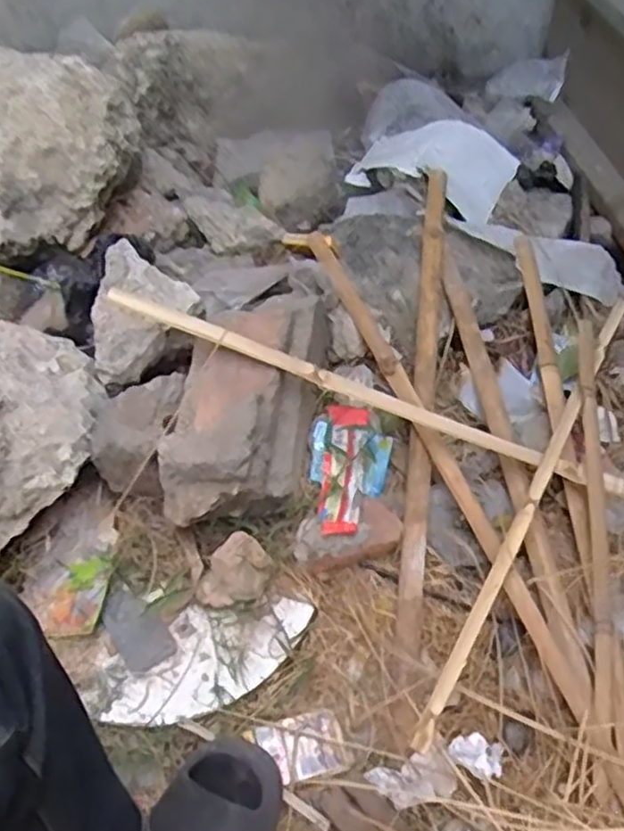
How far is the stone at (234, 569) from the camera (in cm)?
88.6
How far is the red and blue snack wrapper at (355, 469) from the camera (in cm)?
96.4
